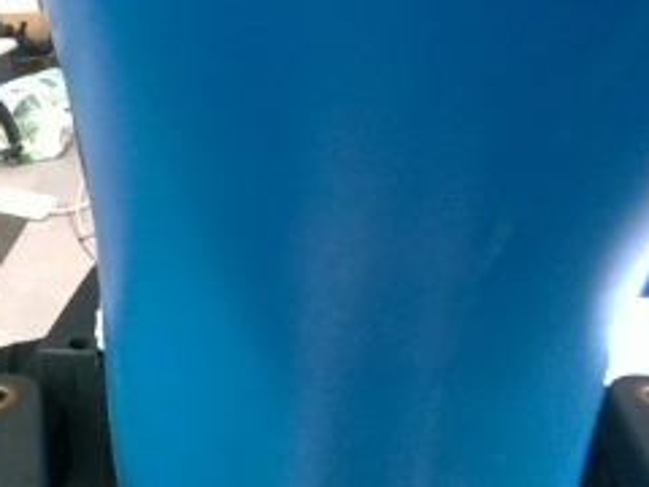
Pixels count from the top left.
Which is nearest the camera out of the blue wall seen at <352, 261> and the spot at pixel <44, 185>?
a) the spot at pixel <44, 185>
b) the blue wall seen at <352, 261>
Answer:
b) the blue wall seen at <352, 261>
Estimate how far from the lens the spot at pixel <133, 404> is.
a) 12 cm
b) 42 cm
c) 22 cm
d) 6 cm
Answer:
d) 6 cm
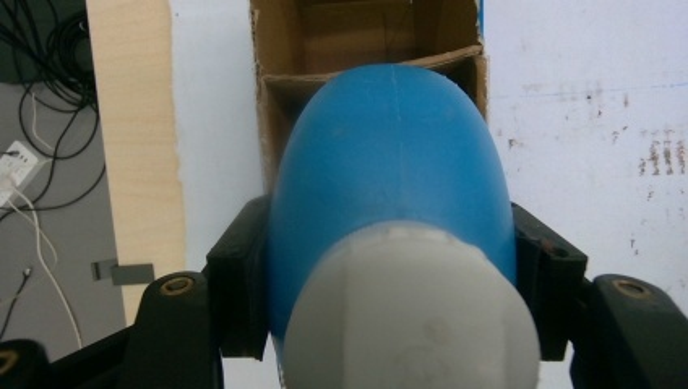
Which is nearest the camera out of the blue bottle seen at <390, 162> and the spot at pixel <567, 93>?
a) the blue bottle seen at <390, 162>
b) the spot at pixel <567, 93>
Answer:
a) the blue bottle seen at <390, 162>
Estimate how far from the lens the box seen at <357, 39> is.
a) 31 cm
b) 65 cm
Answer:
a) 31 cm
